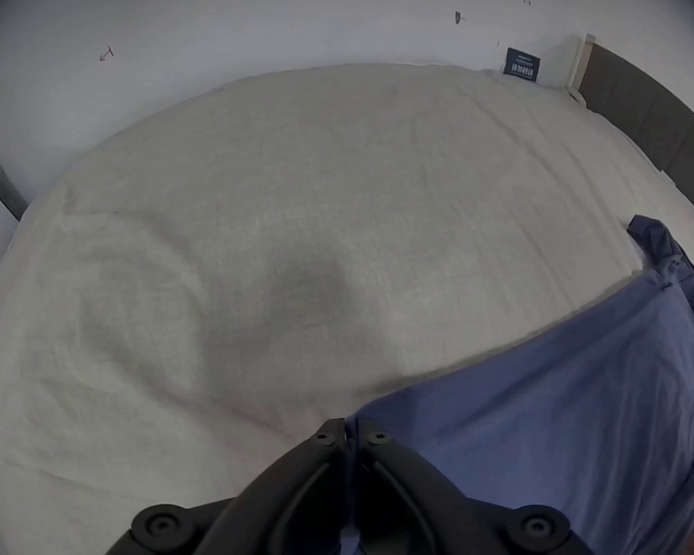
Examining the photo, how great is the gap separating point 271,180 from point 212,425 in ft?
0.68

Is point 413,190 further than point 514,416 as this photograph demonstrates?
Yes

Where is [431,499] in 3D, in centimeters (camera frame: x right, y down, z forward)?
(2.1, 5.5, 4.7)

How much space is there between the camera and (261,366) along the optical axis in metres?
0.14

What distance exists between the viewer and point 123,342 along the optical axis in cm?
14.5

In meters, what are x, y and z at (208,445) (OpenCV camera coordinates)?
(-0.080, 0.093, 0.113)

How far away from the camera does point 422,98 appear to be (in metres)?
0.36

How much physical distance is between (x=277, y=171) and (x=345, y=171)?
66mm

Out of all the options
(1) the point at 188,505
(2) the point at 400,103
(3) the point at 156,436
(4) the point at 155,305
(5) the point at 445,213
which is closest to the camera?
(1) the point at 188,505

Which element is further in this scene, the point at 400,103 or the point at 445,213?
the point at 400,103

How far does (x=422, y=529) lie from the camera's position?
3.9 cm

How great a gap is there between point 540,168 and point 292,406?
0.37 metres

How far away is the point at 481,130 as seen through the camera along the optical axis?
30.0 centimetres

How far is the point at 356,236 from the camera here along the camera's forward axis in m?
0.19

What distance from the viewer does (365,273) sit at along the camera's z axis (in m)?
0.17

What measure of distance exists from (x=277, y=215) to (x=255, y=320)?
9.1cm

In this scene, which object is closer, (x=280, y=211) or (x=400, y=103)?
(x=280, y=211)

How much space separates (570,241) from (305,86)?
487 millimetres

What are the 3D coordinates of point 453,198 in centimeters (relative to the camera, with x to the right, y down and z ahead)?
(9.3, -7.1, 21.3)

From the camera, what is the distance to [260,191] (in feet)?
0.72

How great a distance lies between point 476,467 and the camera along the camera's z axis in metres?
0.10

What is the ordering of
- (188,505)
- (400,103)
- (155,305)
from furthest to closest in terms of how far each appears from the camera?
(400,103) > (155,305) > (188,505)

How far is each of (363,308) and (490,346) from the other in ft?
0.28
